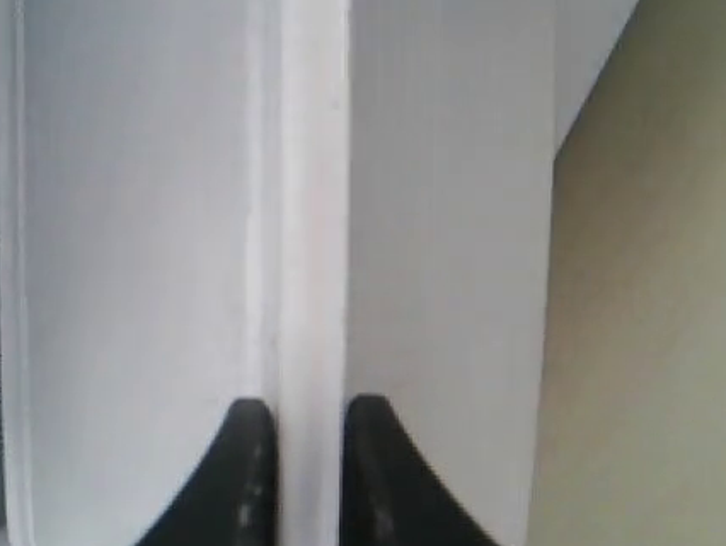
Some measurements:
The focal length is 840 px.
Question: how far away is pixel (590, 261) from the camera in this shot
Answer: 25.2 cm

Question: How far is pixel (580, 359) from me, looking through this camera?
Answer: 26.1 cm

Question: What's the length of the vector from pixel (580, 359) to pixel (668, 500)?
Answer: 4.5 cm

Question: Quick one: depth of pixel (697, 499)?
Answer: 22.9 cm

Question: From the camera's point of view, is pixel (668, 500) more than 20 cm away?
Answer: yes

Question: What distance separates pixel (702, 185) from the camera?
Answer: 21.7 cm

